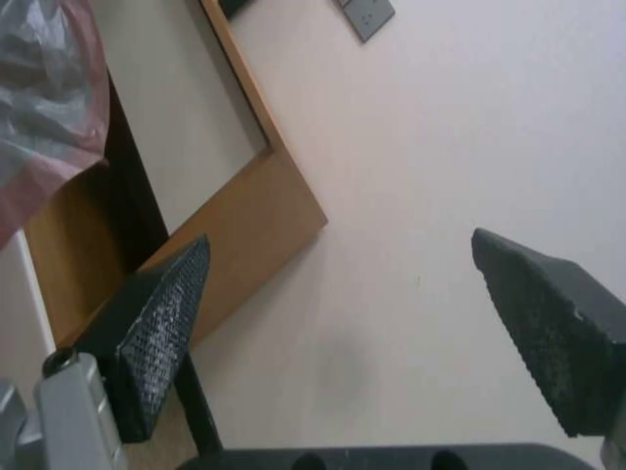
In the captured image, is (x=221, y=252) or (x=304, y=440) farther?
(x=304, y=440)

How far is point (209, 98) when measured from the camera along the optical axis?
0.405 metres

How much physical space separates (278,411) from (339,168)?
16.14 inches

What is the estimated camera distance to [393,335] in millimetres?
632

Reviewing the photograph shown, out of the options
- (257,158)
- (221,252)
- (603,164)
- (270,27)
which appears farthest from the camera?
(270,27)

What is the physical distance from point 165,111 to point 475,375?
0.621 metres

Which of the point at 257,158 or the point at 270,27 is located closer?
the point at 257,158

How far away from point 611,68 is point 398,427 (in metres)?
0.674

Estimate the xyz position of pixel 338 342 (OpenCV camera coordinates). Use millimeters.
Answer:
(50, 168, 652)

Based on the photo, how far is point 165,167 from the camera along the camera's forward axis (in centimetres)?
40.4

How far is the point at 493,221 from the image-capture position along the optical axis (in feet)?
2.036

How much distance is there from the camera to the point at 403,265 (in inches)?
25.38

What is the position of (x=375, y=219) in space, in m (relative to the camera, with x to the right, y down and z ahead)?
(0.131, -0.024, 0.668)

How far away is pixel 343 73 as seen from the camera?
0.724 metres

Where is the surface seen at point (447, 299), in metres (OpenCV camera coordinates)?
(0.262, 0.097, 0.620)

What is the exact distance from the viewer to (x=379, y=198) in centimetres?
67.2

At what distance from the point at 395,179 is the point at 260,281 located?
1.077ft

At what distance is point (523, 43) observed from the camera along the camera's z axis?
0.656 metres

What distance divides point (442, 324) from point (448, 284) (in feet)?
0.196

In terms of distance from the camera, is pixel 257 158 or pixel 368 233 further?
pixel 368 233

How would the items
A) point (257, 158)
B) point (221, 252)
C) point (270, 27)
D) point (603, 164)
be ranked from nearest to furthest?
point (257, 158) < point (221, 252) < point (603, 164) < point (270, 27)

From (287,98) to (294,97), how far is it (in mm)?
16

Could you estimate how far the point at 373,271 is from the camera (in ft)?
2.147
